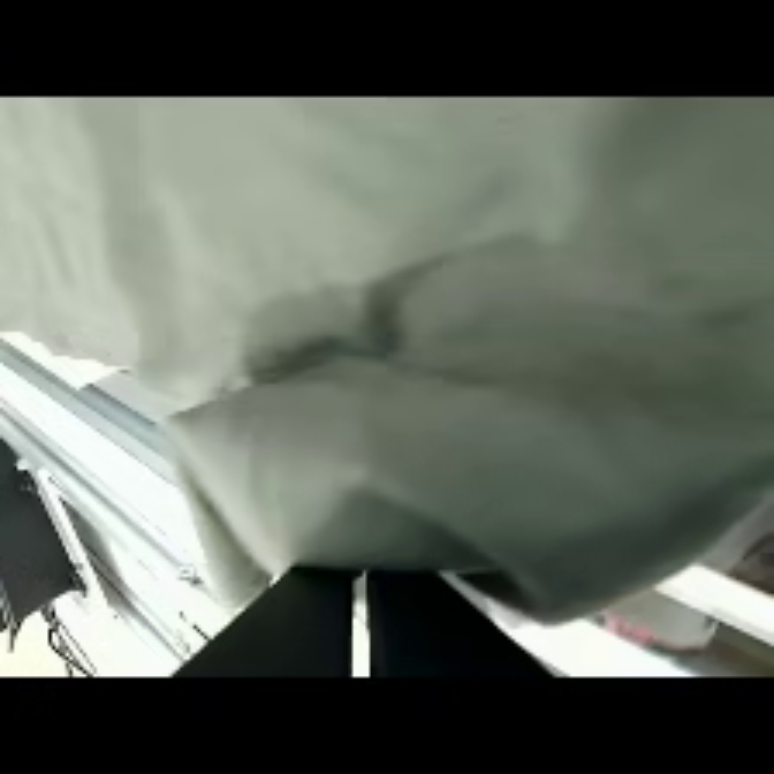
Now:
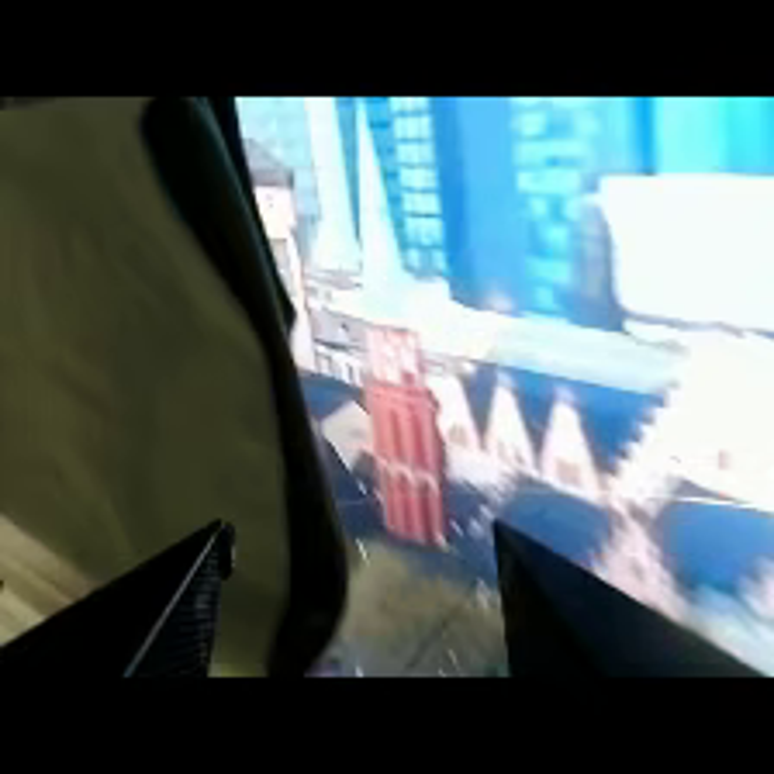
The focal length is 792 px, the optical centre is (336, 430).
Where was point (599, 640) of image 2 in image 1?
on the gripper
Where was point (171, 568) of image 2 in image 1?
on the gripper
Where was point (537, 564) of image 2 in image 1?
on the gripper
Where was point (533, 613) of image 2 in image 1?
on the gripper
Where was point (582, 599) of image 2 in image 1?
on the gripper
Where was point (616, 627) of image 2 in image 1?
on the gripper
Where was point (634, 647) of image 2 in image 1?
on the gripper
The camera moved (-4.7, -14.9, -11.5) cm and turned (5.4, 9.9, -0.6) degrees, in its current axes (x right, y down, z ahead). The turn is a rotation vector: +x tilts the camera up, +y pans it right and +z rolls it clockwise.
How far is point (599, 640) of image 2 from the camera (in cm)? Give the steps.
In image 1: it moves with the camera, so can't triangulate
Depth ≈ 11.7 cm
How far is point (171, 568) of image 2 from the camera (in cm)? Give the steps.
In image 1: it moves with the camera, so can't triangulate
Depth ≈ 14.1 cm
